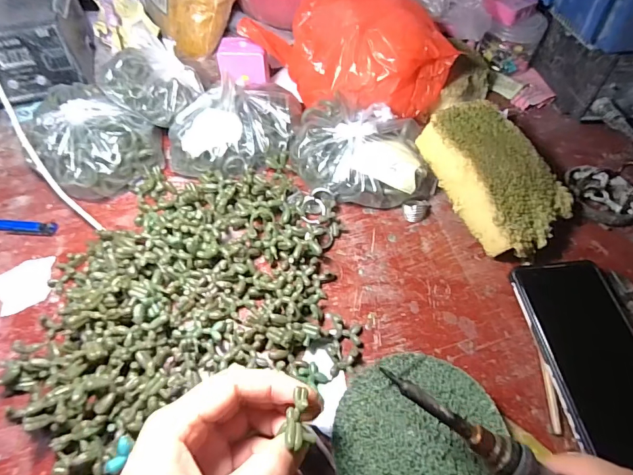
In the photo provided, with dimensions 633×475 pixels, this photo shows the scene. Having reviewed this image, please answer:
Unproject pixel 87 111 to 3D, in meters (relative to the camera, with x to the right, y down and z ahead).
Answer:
(-0.215, -0.119, 0.373)

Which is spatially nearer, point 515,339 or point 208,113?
point 515,339

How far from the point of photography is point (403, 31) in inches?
15.18

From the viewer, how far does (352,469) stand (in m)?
0.249

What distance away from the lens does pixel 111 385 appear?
265mm

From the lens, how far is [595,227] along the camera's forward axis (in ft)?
1.254

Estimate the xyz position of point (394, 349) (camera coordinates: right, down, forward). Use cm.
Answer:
(6.0, 8.5, 31.4)

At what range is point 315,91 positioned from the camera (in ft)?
1.354

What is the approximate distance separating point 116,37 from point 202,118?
0.235m

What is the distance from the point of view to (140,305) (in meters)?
0.289

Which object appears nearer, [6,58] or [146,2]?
[6,58]

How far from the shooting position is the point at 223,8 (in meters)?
0.492

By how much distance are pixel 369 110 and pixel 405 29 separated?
95mm

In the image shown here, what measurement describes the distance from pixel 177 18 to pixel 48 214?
0.921 feet

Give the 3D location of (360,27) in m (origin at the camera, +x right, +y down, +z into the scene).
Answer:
(0.044, -0.209, 0.391)

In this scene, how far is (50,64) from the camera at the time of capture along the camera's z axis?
0.428 metres

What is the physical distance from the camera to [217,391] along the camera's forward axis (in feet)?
0.712

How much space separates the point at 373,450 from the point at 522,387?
4.93 inches

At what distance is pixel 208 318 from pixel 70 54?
0.342 m

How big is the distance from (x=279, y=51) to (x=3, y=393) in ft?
1.216

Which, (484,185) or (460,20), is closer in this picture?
(484,185)

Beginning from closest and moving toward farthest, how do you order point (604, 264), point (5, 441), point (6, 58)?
point (5, 441) → point (604, 264) → point (6, 58)

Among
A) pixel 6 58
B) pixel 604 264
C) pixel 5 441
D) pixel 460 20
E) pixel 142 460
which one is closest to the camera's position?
pixel 142 460
